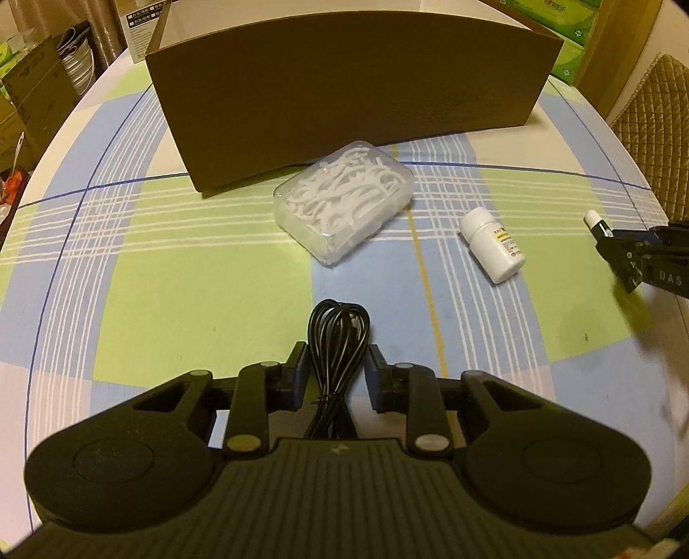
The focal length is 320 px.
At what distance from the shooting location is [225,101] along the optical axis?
162 mm

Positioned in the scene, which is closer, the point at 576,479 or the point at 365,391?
the point at 576,479

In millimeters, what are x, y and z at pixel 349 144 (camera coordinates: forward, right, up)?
(221, 8, 94)

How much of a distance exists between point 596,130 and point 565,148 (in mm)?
127

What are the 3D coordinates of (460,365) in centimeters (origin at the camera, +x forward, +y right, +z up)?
(16.8, 6.9, -5.2)

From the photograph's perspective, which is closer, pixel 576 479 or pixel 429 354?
pixel 576 479

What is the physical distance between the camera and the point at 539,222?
221mm

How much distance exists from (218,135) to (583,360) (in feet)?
0.94

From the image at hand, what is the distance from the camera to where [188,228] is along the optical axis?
0.21 meters

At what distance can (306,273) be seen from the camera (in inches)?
7.64

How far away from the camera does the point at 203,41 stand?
0.403ft

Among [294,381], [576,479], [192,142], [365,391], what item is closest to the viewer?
[576,479]

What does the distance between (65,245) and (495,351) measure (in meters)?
0.33

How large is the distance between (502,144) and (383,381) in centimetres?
26.9

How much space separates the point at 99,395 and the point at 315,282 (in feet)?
0.52

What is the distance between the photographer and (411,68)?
185 millimetres

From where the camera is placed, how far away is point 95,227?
0.21 m

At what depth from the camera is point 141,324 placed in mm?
173

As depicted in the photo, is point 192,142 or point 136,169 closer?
point 192,142

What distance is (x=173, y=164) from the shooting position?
23.9 centimetres

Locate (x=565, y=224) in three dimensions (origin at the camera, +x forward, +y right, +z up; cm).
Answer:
(22.2, 19.4, 4.2)

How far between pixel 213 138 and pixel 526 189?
250 mm

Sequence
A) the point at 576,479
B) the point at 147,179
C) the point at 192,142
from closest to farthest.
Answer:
1. the point at 576,479
2. the point at 192,142
3. the point at 147,179
